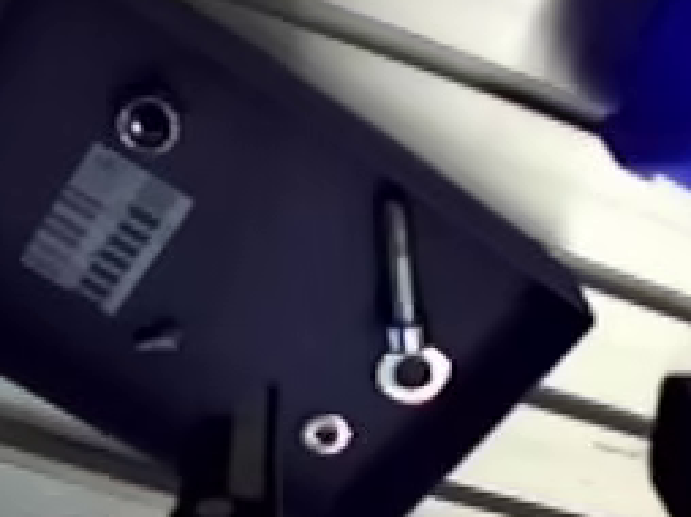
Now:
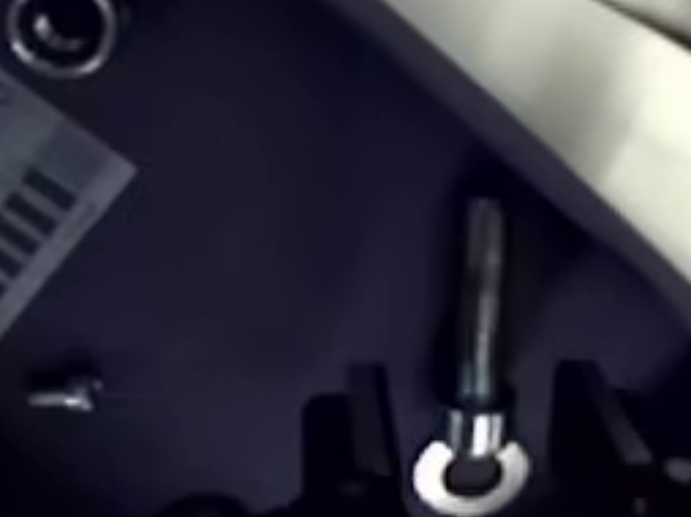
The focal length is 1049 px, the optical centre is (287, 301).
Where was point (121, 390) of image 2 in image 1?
[193, 335]
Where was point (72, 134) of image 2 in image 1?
[156, 185]
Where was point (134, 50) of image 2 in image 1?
[189, 137]
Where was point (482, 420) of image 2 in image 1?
[409, 332]
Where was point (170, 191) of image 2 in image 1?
[214, 213]
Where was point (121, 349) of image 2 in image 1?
[191, 311]
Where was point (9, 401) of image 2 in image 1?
[123, 348]
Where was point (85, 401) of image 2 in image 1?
[172, 344]
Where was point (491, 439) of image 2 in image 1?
[415, 344]
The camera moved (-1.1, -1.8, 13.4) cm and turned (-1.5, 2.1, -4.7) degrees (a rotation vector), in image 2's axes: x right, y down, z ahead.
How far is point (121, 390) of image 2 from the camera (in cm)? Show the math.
Same point in image 1: (193, 335)
Lens distortion: small
Corrected for the turn = (193, 335) rotated by (1.5, -2.1, 4.7) degrees = (153, 298)
Disparity in y = 298 - 390 = -92 px
Pixels from centre = 298 - 301 = -3 px
Depth = (focal length * move down - pixels from centre * move ahead) / disparity = (1049 * (-1.8) - (-3) * 13.4) / (-92) = (-1888.2 - (-40.2)) / (-92) = -1848 / (-92) = 20.1 cm
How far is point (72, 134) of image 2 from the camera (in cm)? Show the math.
Same point in image 1: (156, 185)
Lens distortion: small
Corrected for the turn = (156, 185) rotated by (1.5, -2.1, 4.7) degrees = (127, 144)
Disparity in x = 127 - 72 = 55 px
Pixels from centre = 127 - 287 = -160 px
Depth = (focal length * move right - pixels from centre * move ahead) / disparity = (1049 * (-1.1) - (-160) * 13.4) / 55 = (-1153.9 - (-2144)) / 55 = 990.1 / 55 = 18.0 cm
